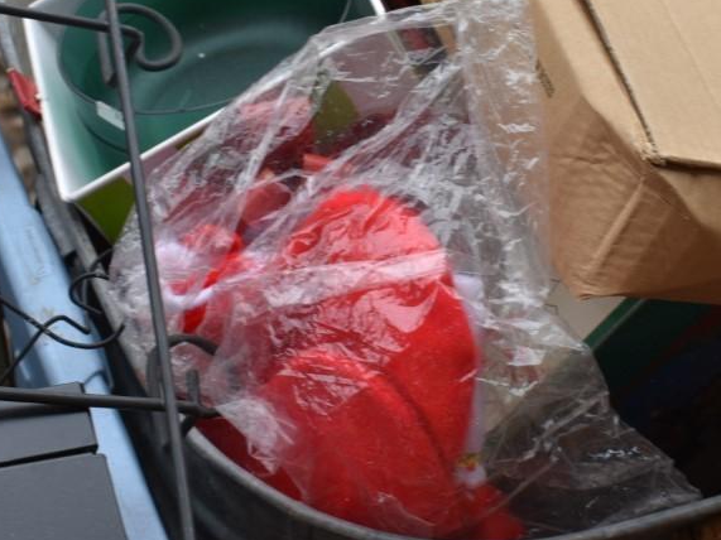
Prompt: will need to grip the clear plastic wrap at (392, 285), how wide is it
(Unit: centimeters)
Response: Roughly 29.3 cm.

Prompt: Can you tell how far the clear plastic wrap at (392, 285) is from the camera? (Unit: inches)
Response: I'd say 37.2 in.

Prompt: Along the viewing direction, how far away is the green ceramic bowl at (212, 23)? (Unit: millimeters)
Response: Roughly 1249 mm from the viewpoint.

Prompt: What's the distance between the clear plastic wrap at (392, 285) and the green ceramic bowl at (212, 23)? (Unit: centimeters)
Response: Approximately 38.2 cm.

